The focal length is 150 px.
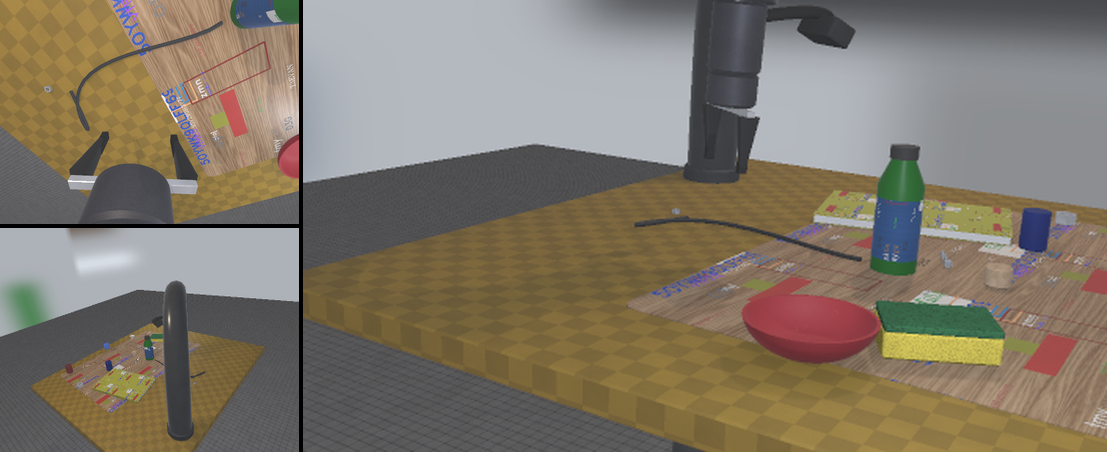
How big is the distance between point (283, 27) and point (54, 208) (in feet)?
9.245

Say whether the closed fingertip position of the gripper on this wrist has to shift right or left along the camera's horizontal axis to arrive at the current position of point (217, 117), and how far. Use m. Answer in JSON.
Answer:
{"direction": "right", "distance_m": 0.133}

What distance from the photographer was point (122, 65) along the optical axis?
0.749 feet

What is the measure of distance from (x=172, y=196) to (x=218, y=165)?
14.4 cm

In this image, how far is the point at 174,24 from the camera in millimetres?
199

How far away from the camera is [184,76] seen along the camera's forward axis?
0.756 ft

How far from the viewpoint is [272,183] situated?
0.332m

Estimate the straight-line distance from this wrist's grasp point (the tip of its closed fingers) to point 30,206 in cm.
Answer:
284.1

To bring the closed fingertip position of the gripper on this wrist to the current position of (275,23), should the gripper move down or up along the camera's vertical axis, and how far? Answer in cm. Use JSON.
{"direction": "up", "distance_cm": 11.2}

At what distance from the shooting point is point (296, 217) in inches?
73.64

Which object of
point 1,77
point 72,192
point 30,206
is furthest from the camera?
point 30,206

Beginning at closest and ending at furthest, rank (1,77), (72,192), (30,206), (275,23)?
(275,23)
(1,77)
(72,192)
(30,206)

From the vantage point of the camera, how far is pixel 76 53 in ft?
0.734

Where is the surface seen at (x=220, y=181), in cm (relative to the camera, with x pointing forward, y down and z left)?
(33.6, 16.0, -16.5)

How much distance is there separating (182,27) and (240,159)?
0.279m

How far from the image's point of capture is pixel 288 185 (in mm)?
332

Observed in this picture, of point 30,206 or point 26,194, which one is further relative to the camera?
point 30,206

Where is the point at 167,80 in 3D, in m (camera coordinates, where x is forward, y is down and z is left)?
(0.234, -0.051, -0.030)

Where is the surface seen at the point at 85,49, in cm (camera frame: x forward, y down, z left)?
(22.0, -9.5, 9.7)

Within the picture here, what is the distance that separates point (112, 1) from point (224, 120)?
255 millimetres

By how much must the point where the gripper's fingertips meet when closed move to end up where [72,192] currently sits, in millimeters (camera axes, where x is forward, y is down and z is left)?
(1690, 999, 979)

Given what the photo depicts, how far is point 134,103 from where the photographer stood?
0.257 m

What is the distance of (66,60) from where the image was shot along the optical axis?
22.9cm

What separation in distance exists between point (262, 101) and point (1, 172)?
2594 millimetres

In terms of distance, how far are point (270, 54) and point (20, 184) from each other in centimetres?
264.0
